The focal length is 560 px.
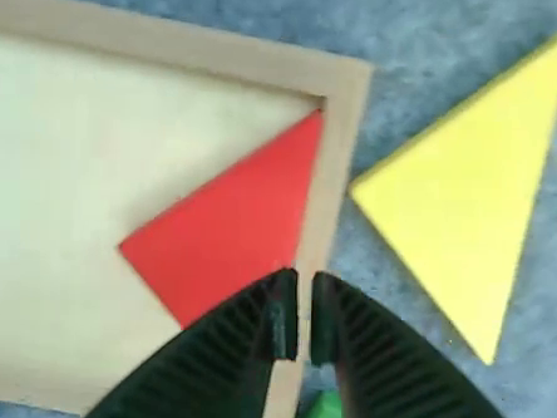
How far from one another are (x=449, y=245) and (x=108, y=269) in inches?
3.85

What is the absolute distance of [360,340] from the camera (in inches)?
4.01

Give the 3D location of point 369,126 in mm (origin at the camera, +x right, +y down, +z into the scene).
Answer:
(24, -22, 150)

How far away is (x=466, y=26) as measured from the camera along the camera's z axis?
13.8 cm

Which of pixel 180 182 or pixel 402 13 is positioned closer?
pixel 402 13

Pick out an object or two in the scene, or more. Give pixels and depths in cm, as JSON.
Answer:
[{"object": "yellow triangle", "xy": [472, 212], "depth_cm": 14.6}, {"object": "red triangle", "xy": [227, 231], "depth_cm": 15.5}]

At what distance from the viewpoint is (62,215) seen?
0.549 ft

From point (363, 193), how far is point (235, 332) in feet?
0.197

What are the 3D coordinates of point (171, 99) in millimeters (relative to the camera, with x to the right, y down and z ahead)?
(-28, -29, 152)

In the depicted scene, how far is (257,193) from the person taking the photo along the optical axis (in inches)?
5.93

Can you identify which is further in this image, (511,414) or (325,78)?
(511,414)

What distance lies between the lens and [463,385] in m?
0.089

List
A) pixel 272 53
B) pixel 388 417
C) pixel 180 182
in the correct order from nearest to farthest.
pixel 388 417 < pixel 272 53 < pixel 180 182

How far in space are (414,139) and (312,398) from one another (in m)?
0.089

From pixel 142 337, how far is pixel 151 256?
0.032 metres

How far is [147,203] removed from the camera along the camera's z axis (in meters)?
0.163

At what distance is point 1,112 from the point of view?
15.9cm

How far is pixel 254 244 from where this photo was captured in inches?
6.11
